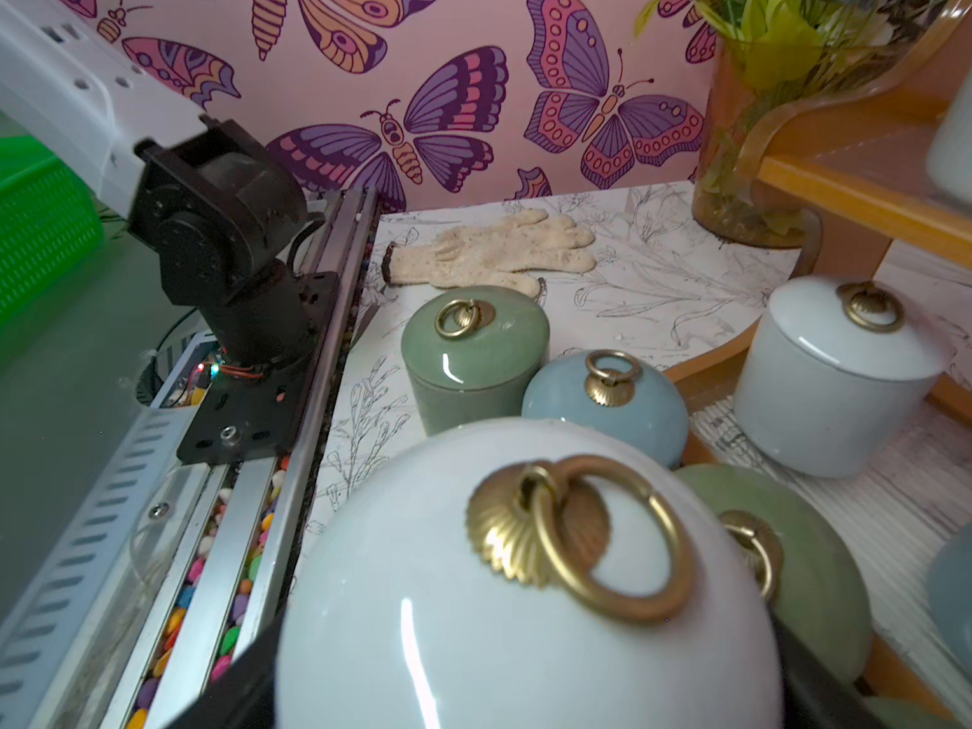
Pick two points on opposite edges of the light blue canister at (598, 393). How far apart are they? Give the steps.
Physical size ≈ 7.1 cm
Opposite edges: (538, 372), (688, 425)
Size in pixels = √((688 - 538)² + (425 - 372)²) = 159 px
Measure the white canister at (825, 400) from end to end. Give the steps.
Physical size ≈ 9.5 cm
Opposite edges: (792, 468), (881, 286)
Size in pixels = √((881 - 792)² + (468 - 286)²) = 203 px
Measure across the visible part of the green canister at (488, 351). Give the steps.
Physical size ≈ 7.4 cm
Opposite edges: (406, 369), (548, 339)
Size in pixels = √((548 - 406)² + (369 - 339)²) = 145 px
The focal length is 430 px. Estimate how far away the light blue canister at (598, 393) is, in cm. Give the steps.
Distance = focal length · physical size / size in pixels = 430 · 7.1 / 159 = 19.2 cm
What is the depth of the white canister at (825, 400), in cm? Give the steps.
Distance = focal length · physical size / size in pixels = 430 · 9.5 / 203 = 20.1 cm
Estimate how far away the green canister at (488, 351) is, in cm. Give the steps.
Distance = focal length · physical size / size in pixels = 430 · 7.4 / 145 = 21.9 cm
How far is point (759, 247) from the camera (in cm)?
44.0
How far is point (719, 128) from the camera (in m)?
0.425
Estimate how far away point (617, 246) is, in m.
0.457
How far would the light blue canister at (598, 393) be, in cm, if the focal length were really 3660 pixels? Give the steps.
Distance = focal length · physical size / size in pixels = 3660 · 7.1 / 159 = 163.4 cm
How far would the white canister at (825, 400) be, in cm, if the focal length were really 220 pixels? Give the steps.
Distance = focal length · physical size / size in pixels = 220 · 9.5 / 203 = 10.3 cm
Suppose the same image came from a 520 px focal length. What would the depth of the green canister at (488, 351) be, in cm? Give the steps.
Distance = focal length · physical size / size in pixels = 520 · 7.4 / 145 = 26.5 cm
